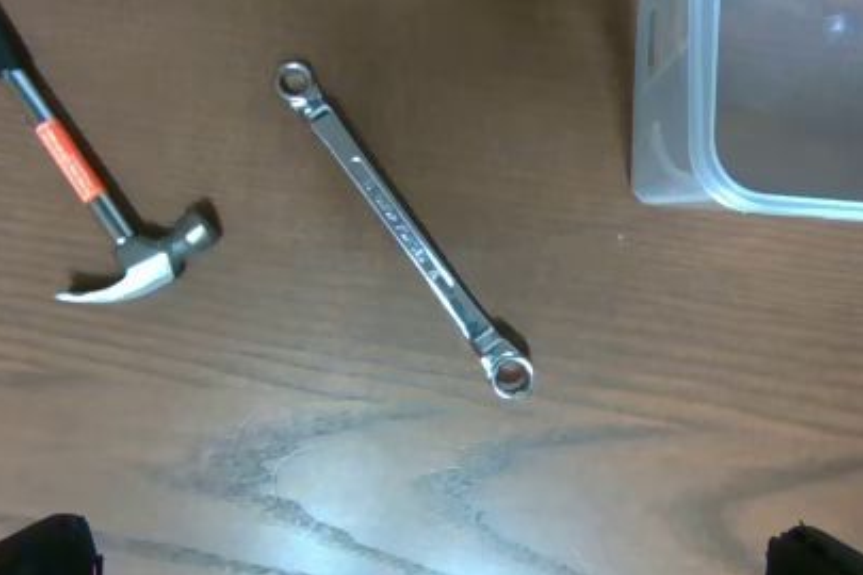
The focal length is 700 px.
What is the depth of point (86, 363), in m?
0.29
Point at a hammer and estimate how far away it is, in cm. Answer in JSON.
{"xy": [154, 258], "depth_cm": 27.6}
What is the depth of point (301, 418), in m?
0.29
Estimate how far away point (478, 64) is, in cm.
29.0
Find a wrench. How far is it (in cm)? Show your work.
Pixel: (508, 367)
Opposite edges: (285, 63), (525, 394)
Span in the image = √((525 − 285)² + (394 − 63)²) = 409 px
Actual span ≈ 17.0 cm
Distance = focal length × actual span ÷ span in the image = 700 × 17.0 ÷ 409 = 29.1 cm
